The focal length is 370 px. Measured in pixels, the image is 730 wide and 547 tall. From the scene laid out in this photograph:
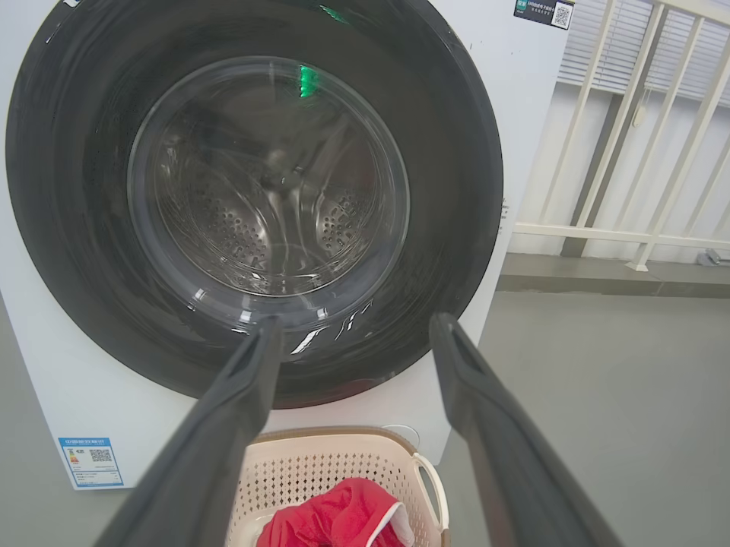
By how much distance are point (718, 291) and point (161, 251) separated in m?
2.092

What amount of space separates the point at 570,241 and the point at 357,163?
4.610 ft

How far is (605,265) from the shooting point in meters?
1.588

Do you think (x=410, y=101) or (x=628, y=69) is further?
(x=628, y=69)

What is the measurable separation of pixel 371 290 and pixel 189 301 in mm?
223

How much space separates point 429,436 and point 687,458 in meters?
0.734

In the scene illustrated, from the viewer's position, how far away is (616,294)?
1622 millimetres

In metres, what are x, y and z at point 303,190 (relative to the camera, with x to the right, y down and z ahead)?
(-0.073, -0.100, 0.449)

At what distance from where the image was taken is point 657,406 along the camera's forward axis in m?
1.003

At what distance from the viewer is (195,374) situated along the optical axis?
16.68 inches

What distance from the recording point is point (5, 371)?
2.191ft

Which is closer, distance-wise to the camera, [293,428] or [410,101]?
[410,101]

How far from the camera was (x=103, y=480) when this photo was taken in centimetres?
50.1

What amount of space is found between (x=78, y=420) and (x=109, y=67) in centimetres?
42.5

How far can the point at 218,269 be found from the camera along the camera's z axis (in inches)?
17.85

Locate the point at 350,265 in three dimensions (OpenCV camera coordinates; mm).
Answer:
(-18, -10, 491)

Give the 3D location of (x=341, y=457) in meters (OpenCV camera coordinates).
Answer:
(-0.035, 0.283, 0.552)

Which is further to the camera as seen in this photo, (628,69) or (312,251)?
(628,69)

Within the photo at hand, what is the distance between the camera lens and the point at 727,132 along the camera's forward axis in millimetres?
1348

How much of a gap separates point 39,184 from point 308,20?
10.79 inches

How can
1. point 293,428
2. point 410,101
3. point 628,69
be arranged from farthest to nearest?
1. point 628,69
2. point 293,428
3. point 410,101

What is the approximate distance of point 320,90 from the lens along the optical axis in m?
0.378

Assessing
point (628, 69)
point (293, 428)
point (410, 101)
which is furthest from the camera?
point (628, 69)
